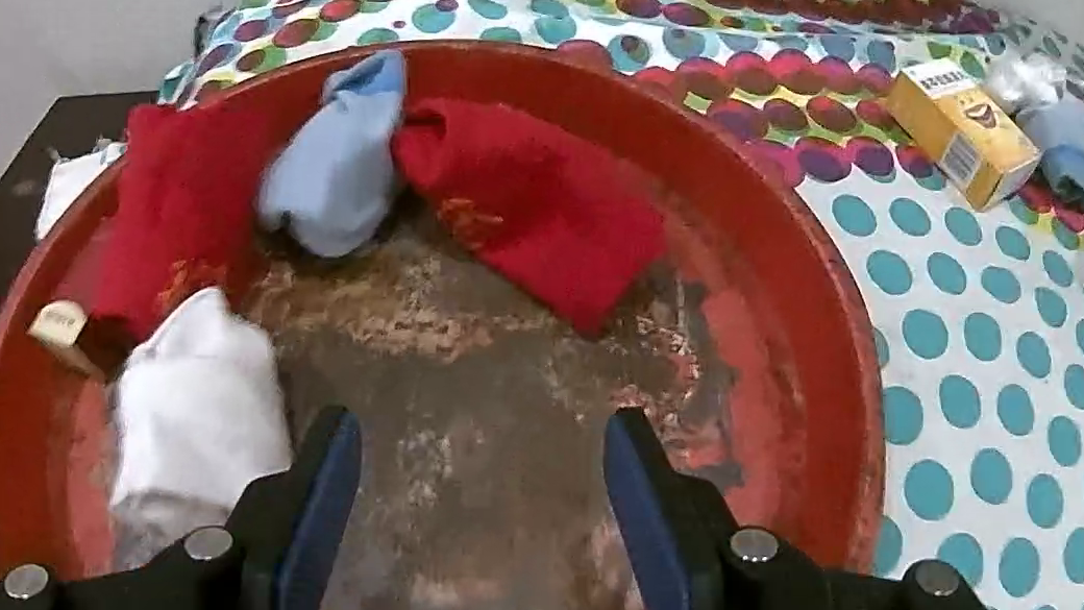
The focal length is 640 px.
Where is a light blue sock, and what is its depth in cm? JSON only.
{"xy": [331, 190], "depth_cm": 22.9}
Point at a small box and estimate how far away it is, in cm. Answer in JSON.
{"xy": [939, 104], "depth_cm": 26.5}
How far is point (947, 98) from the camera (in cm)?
26.8
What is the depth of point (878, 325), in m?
0.226
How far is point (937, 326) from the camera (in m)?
0.222
